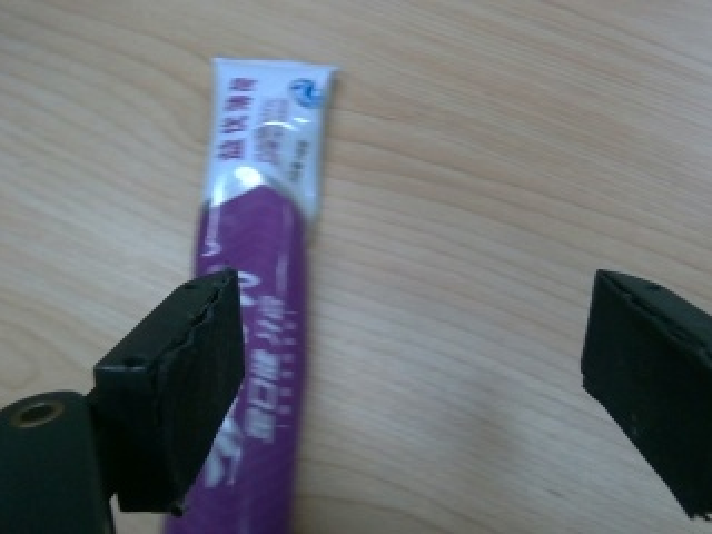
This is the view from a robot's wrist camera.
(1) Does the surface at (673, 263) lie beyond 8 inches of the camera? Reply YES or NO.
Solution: NO.
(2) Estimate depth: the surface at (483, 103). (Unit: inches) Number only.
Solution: 7.2
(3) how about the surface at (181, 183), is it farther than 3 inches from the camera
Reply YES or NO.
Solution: YES.
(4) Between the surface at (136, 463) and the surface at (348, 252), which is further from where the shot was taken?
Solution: surface at (348, 252)
